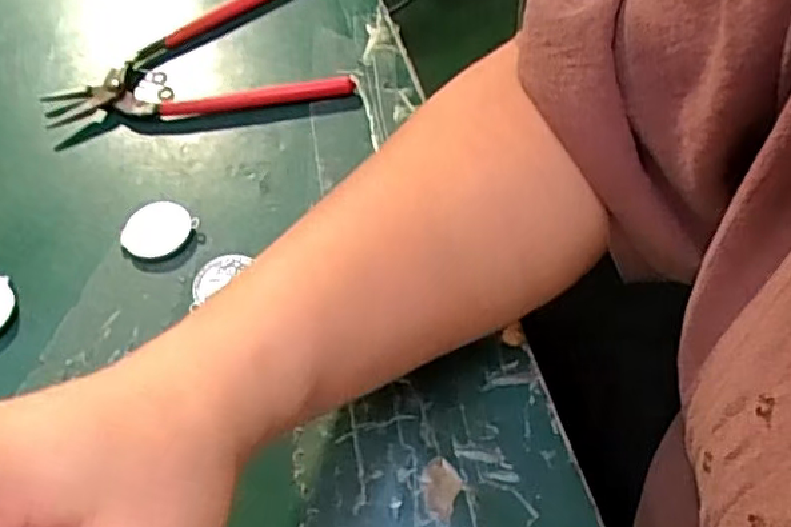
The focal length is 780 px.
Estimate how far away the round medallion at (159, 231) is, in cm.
34.6
